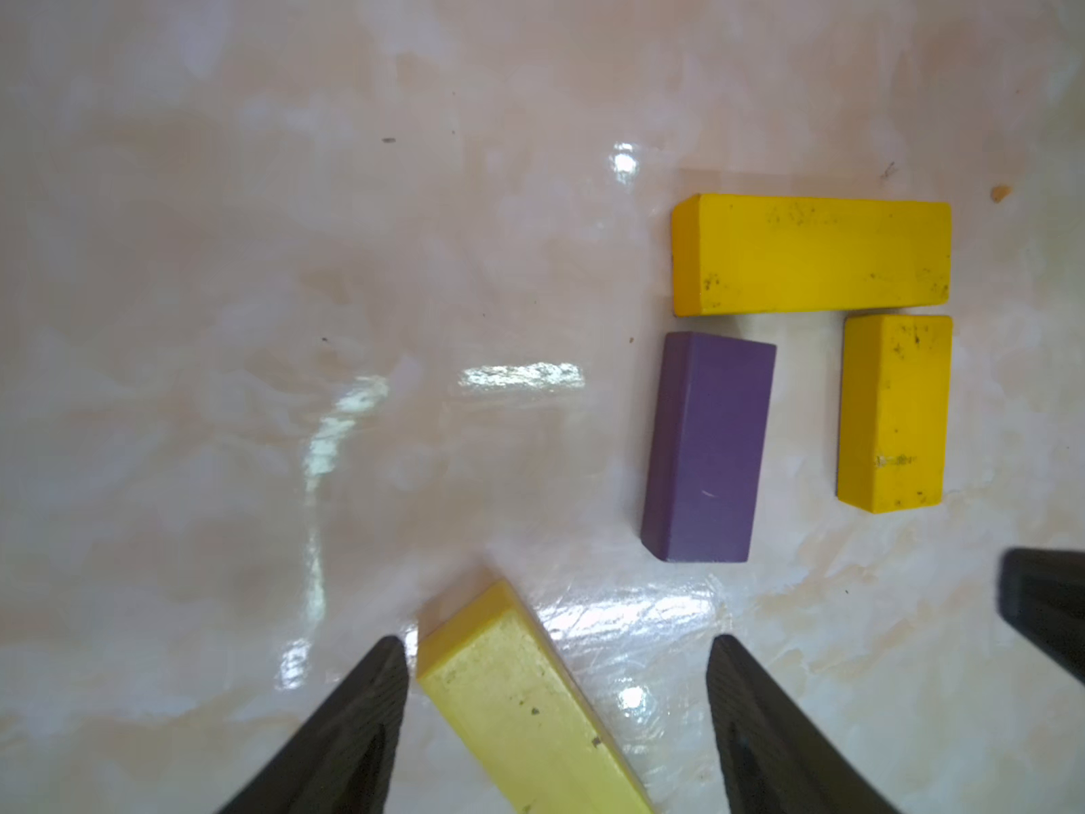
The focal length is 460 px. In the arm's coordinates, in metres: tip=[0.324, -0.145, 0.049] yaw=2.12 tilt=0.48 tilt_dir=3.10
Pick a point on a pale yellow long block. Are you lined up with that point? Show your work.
Pale yellow long block: pixel (531, 704)
Spot straight below the gripper: (527, 578)
Offset right in the picture ≈ -0.002 m
Offset up in the picture ≈ -0.026 m
Picture right, in the arm's axes = (cos(yaw), sin(yaw)) = (cos(2.12), sin(2.12)) = (-0.522, 0.853)
Picture up, in the arm's axes = (-sin(yaw), cos(yaw)) = (-0.853, -0.522)
Move = offset right × picture right + offset up × picture up = -0.002 × (-0.522, 0.853) + (-0.026) × (-0.853, -0.522) = (0.023, 0.012) m
Goal = tip + move = (0.324, -0.145) + (0.023, 0.012) = (0.347, -0.133) m
Distance to move = √(0.023² + 0.012²) = 0.026 m
Lined up (within 0.02 m)? 0.026 ≥ 0.02, so no
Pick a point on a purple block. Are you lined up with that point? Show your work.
Purple block: pixel (708, 448)
Spot straight below the gripper: (527, 578)
Offset right in the picture ≈ 0.048 m
Offset up in the picture ≈ 0.035 m
Picture right, in the arm's axes = (cos(yaw), sin(yaw)) = (cos(2.12), sin(2.12)) = (-0.522, 0.853)
Picture up, in the arm's axes = (-sin(yaw), cos(yaw)) = (-0.853, -0.522)
Move = offset right × picture right + offset up × picture up = 0.048 × (-0.522, 0.853) + 0.035 × (-0.853, -0.522) = (-0.055, 0.023) m
Goal = tip + move = (0.324, -0.145) + (-0.055, 0.023) = (0.269, -0.122) m
Distance to move = √((-0.055)² + 0.023²) = 0.060 m
Lined up (within 0.02 m)? 0.060 ≥ 0.02, so no
